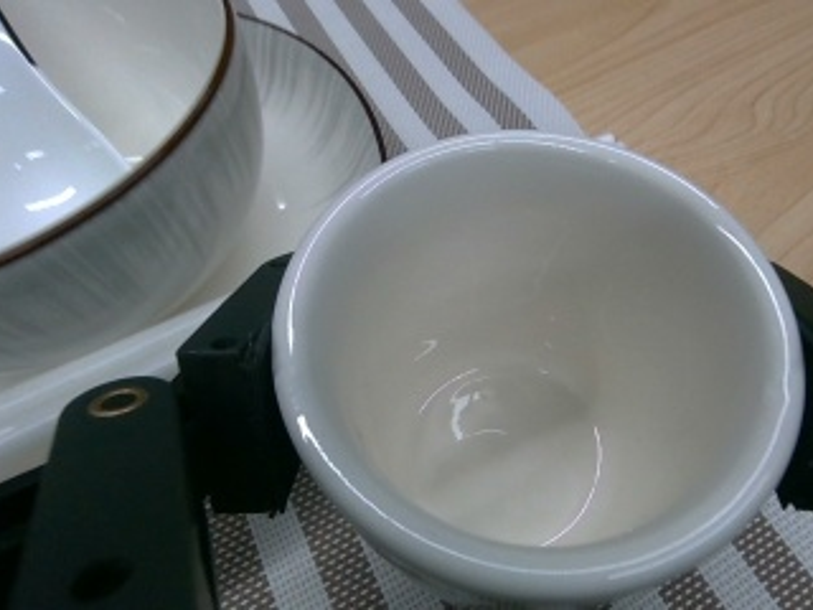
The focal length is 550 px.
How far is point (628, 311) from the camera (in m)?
0.104
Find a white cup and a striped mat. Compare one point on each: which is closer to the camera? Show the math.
White cup: pixel (539, 369), depth ≈ 12.9 cm
Striped mat: pixel (425, 77), depth ≈ 22.2 cm
Compare the depths: 12.9 < 22.2
Closer to the camera: white cup
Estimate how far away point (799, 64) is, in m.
0.228
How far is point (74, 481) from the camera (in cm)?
5.9
